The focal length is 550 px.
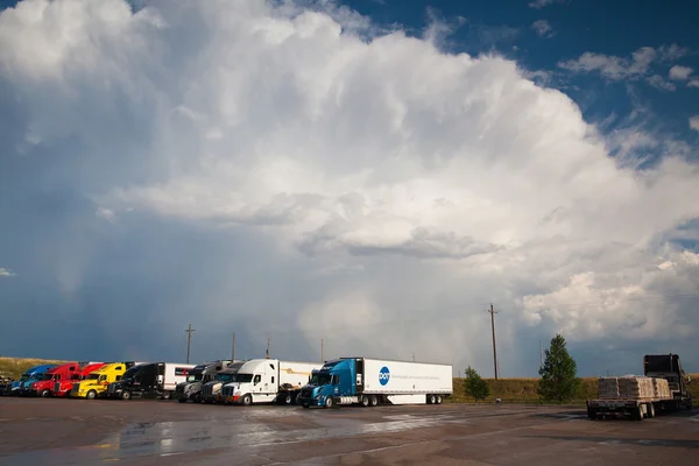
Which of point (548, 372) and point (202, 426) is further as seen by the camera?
point (548, 372)

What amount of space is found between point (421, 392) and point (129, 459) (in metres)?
37.7

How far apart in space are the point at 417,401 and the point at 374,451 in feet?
111

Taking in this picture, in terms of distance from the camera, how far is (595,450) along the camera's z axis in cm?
1731

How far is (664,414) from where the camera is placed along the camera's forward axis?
120 feet

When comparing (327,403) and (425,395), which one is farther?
(425,395)

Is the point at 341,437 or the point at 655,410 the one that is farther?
the point at 655,410

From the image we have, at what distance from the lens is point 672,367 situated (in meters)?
40.0

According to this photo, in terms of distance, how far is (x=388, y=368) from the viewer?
45.2 metres

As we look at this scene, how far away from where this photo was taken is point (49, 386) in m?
48.7

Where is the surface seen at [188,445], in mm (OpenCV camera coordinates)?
(-5101, 6721, 17375)

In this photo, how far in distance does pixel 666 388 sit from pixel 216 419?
29.3 m

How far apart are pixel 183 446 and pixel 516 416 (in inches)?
899

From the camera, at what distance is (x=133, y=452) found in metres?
15.7

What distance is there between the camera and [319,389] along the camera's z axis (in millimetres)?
40250

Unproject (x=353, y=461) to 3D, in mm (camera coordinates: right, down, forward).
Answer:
(108, 6062, 14555)

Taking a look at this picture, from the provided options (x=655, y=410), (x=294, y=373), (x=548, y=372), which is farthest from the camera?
(x=548, y=372)

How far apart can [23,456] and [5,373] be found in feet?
248

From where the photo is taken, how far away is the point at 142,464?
536 inches

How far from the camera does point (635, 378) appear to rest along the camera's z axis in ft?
98.3

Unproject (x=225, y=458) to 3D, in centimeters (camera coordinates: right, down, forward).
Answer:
(-331, 602, 1467)

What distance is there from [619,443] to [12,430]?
22.1 metres

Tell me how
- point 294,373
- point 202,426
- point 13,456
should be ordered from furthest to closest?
point 294,373
point 202,426
point 13,456
